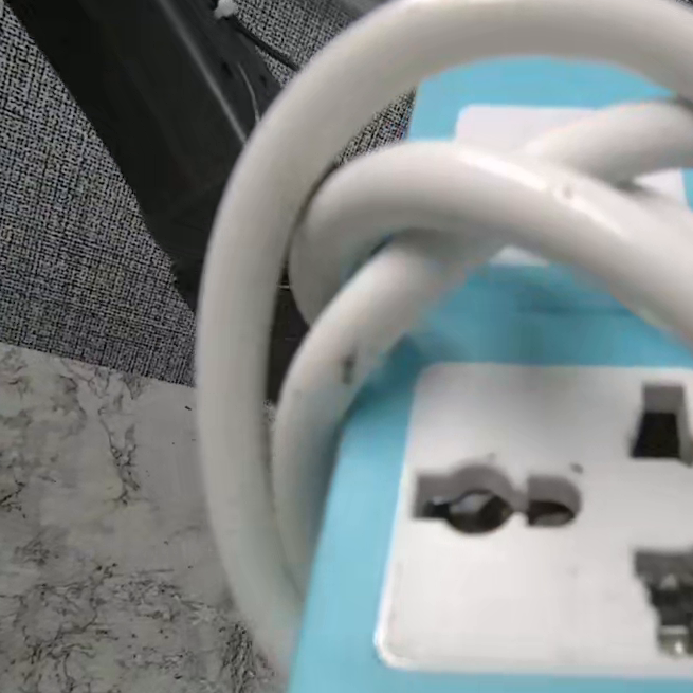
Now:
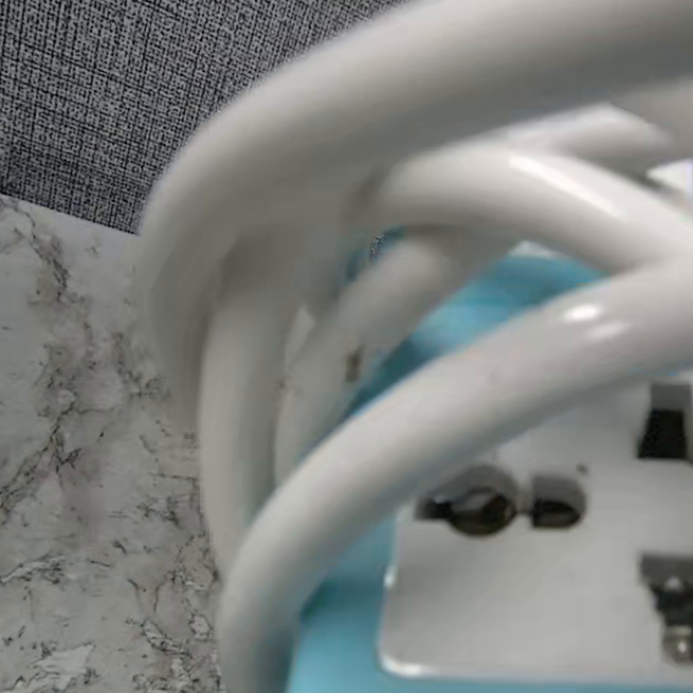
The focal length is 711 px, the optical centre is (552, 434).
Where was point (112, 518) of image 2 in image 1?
out of view
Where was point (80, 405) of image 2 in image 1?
out of view
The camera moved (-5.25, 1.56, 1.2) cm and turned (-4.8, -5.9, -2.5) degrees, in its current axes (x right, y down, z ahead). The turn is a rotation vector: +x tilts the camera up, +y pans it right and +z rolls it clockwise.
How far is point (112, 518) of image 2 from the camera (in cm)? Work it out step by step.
Same point in image 1: out of view, so can't triangulate
Depth by eye ≈ 43.5 cm
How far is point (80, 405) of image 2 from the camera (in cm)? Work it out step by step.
Same point in image 1: out of view, so can't triangulate
Depth by eye ≈ 48.4 cm
